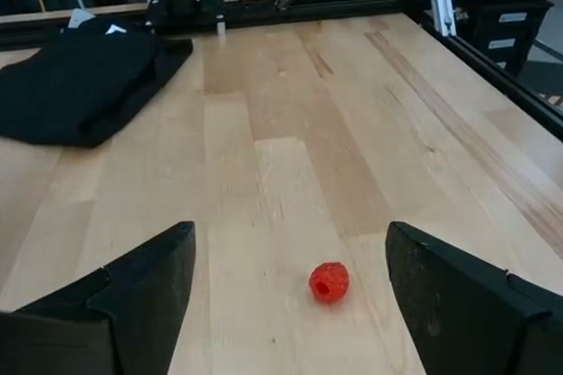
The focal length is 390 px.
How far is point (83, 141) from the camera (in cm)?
37.0
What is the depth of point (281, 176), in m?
0.335
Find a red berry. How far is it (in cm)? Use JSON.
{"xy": [328, 282], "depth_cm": 23.2}
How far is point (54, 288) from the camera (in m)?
0.257
